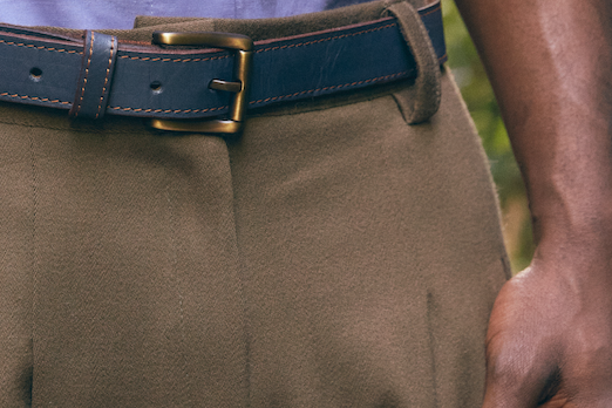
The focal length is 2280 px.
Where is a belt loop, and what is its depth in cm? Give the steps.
Position in the image: (427, 67)
Edge pixels: (409, 2), (425, 121)
Span in the image = sqrt((425 - 409)**2 + (121 - 2)**2) = 120 px
Real span ~ 5.7 cm
Depth = focal length * real span / span in the image = 2280 * 5.7 / 120 = 108.3 cm
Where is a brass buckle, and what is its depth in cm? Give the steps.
Position in the image: (215, 85)
Edge pixels: (210, 133), (211, 34)
Span in the image = sqrt((211 - 210)**2 + (133 - 34)**2) = 99 px
Real span ~ 4.3 cm
Depth = focal length * real span / span in the image = 2280 * 4.3 / 99 = 99.0 cm
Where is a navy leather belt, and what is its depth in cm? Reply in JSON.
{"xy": [96, 61], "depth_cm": 98.7}
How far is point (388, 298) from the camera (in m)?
1.048
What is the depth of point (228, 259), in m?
1.010
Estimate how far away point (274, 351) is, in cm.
101.5
